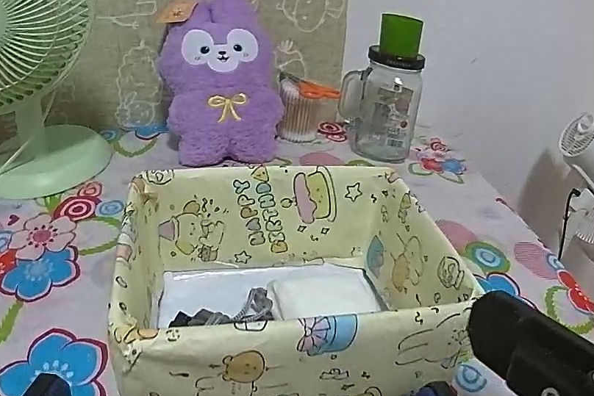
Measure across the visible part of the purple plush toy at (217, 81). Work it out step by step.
Real span ≈ 12.3 cm
Endpoints: (171, 90), (273, 72)
Apparent span = √((273 − 171)² + (90 − 72)²) = 104 px
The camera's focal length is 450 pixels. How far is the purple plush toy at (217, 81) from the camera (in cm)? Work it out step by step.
Depth = focal length × real span / apparent span = 450 × 12.3 / 104 = 53.2 cm
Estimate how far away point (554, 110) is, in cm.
68.4
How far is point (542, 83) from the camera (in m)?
0.649
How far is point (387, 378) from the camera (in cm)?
23.3
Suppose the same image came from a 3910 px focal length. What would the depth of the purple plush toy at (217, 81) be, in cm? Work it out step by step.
Depth = focal length × real span / apparent span = 3910 × 12.3 / 104 = 462.4 cm
